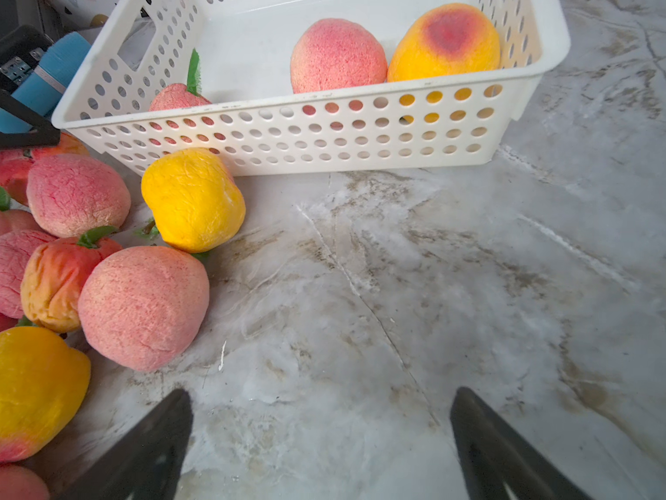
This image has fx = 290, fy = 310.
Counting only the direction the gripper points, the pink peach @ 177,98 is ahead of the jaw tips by 19.8 centimeters.
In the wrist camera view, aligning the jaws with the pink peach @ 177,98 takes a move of 12.1 centimeters to the left and 7.5 centimeters up.
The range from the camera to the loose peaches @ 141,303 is 16.8 centimeters.
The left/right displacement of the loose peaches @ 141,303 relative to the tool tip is 10.5 centimeters to the left.
